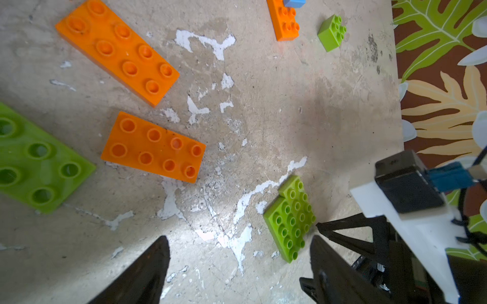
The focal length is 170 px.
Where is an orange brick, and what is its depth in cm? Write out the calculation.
Location: (92, 27)
Edge pixels: (103, 69), (134, 31)
Size in the image = sqrt((134 - 103)^2 + (69 - 31)^2) = 49 px
True size: about 3.2 cm
Depth = focal length * true size / size in the image = 170 * 3.2 / 49 = 11.1 cm
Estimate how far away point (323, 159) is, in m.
0.255
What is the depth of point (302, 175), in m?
0.227
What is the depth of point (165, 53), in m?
0.138
